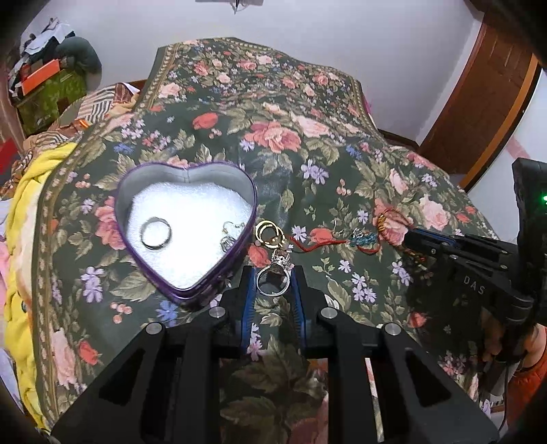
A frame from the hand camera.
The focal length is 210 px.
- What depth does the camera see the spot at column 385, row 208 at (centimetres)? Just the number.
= 22.0
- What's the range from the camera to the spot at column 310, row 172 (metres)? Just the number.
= 0.194
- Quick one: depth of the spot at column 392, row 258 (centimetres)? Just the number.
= 18.6
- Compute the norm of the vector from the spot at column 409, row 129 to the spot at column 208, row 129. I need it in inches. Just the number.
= 91.0
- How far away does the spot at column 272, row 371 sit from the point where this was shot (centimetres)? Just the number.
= 10.3
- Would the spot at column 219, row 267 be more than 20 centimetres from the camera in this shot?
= No
